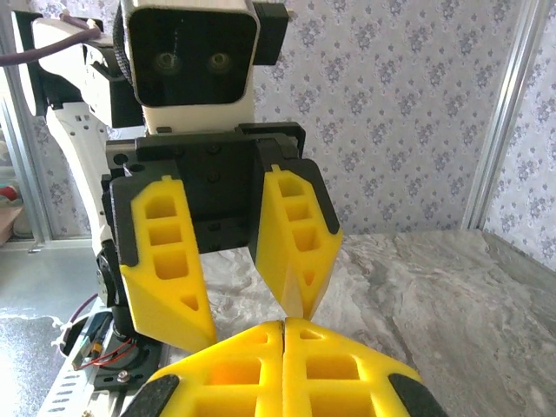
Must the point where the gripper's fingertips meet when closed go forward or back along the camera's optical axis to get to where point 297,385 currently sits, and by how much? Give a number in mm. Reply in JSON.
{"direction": "back", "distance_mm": 33}

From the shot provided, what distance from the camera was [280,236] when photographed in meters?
0.137

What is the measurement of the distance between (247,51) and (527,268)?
2.538 ft

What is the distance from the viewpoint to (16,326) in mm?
485

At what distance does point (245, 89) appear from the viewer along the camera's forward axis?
145 millimetres

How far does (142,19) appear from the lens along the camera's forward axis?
10.5cm

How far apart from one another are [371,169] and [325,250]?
699mm

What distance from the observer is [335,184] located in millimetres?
793

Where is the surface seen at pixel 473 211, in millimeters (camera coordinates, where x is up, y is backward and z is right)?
(-7, -872, 504)

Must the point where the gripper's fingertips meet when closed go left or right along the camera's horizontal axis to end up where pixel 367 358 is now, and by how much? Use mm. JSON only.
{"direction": "right", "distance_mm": 17}

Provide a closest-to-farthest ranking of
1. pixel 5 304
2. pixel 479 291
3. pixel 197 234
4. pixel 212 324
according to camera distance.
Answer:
pixel 212 324, pixel 197 234, pixel 5 304, pixel 479 291

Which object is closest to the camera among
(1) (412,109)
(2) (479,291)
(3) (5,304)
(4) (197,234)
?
(4) (197,234)

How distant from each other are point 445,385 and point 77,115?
1.880 feet

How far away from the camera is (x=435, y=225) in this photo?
88.7 cm

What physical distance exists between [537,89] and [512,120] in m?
0.077

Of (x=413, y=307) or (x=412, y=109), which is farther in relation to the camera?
(x=412, y=109)

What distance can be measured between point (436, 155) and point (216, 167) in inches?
30.34

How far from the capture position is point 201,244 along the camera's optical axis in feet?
0.589

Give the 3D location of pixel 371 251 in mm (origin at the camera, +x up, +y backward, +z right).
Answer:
(-90, -718, 195)

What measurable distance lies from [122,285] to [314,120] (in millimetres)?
502

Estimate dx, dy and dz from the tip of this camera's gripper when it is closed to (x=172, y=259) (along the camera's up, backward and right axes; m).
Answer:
(0.018, -0.023, -0.038)

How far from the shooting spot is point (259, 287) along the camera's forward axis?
23.25 inches

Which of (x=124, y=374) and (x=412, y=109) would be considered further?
(x=412, y=109)

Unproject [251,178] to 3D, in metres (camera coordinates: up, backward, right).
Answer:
(0.015, -0.170, -0.014)

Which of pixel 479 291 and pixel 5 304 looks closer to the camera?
pixel 5 304

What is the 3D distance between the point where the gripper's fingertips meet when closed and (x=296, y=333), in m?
0.012

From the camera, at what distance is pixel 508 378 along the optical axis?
0.431 metres
